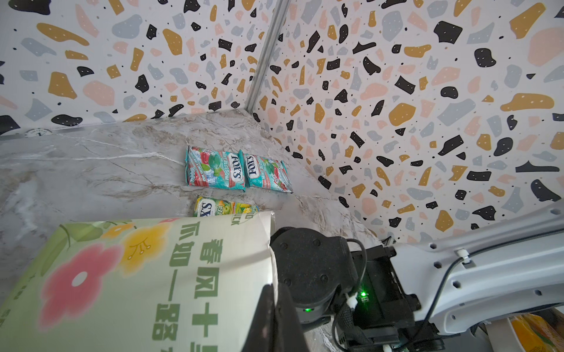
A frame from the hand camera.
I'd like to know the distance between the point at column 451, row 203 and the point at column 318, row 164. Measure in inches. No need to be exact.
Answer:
17 inches
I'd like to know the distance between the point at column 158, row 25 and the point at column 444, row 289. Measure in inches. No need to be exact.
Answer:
26 inches
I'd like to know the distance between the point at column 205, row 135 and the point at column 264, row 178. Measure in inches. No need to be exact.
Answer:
9 inches
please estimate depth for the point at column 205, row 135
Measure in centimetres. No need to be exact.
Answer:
61 centimetres
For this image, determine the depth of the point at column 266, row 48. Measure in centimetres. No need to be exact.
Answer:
71 centimetres
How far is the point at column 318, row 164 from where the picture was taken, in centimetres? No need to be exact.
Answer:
77 centimetres
